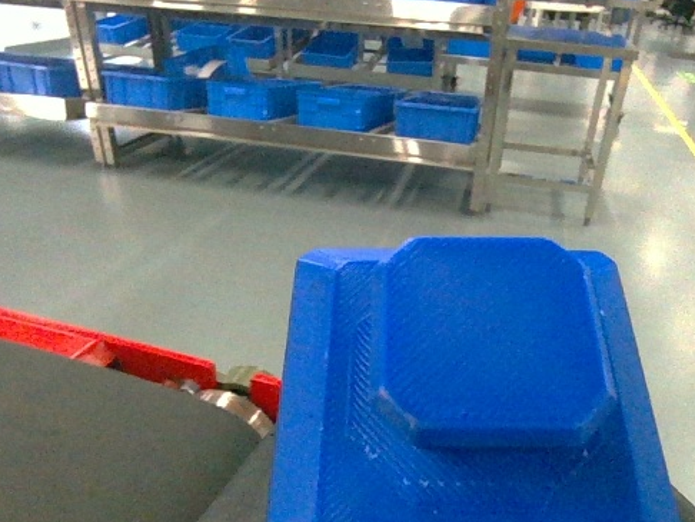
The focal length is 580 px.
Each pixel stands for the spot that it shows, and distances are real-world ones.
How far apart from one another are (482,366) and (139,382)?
418 mm

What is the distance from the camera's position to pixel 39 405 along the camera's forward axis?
1.350 feet

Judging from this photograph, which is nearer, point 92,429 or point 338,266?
point 338,266

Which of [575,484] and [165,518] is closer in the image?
[575,484]

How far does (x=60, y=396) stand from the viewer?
41.9 cm

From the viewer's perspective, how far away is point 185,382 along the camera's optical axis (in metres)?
0.455

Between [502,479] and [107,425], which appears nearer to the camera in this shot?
[502,479]

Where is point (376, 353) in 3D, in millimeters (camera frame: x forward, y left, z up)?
(61, -3, -10)

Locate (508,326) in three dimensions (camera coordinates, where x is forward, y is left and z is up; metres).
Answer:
(0.064, -0.018, -0.007)

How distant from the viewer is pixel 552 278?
68 millimetres

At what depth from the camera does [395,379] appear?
0.194 ft

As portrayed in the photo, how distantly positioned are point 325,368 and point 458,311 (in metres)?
0.017

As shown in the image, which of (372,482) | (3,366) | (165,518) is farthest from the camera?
(3,366)

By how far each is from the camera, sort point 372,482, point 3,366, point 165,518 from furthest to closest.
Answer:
point 3,366 → point 165,518 → point 372,482

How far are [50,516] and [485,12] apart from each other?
2301 millimetres

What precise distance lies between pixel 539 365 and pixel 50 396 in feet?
1.422

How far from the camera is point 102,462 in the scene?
1.209 ft

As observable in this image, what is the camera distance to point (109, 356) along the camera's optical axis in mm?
476

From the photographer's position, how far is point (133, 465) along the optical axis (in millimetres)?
370

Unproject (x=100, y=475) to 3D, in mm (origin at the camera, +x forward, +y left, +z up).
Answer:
(361, 151, -133)

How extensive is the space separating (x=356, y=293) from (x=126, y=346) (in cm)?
44.4

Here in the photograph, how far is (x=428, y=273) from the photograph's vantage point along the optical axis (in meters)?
0.067
